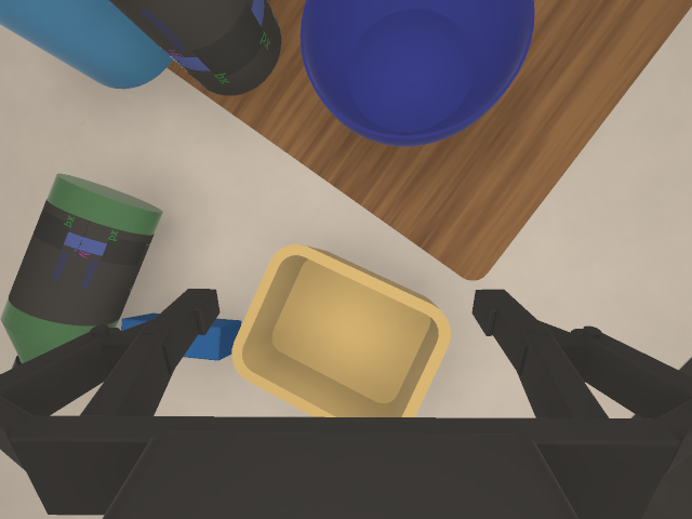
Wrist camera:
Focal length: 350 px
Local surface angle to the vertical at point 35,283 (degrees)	86 deg
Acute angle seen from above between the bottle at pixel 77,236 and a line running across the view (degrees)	66 deg
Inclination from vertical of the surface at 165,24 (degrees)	0 deg
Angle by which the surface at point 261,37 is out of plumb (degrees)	0 deg
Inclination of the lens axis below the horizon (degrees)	81 deg
